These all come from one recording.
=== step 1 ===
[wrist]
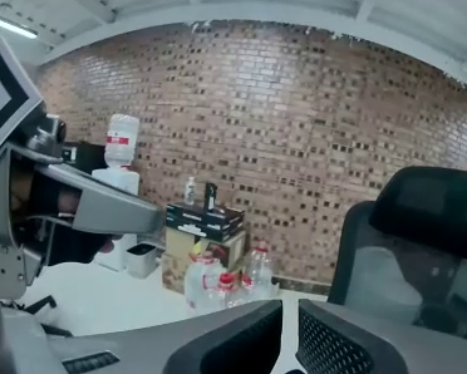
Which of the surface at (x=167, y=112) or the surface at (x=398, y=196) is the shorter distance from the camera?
surface at (x=398, y=196)
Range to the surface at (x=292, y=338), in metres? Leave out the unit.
1.16
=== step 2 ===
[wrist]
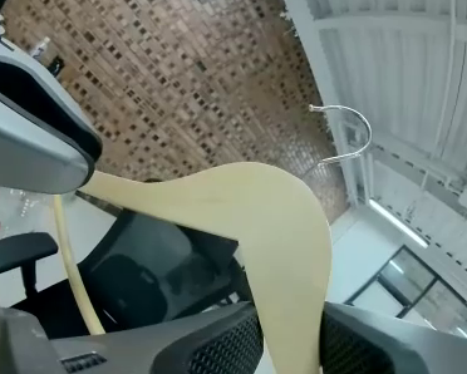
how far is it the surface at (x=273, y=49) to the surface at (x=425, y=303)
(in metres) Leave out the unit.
5.58
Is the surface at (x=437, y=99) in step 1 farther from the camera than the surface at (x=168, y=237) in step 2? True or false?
true
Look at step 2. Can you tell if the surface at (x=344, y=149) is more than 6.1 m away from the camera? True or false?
false
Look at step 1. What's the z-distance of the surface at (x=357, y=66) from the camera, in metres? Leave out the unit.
1.60
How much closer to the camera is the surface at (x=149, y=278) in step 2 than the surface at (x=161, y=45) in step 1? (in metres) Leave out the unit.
1.49
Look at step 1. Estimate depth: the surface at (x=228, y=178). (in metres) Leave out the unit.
2.02
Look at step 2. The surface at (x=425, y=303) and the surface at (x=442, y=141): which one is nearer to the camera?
surface at (x=442, y=141)
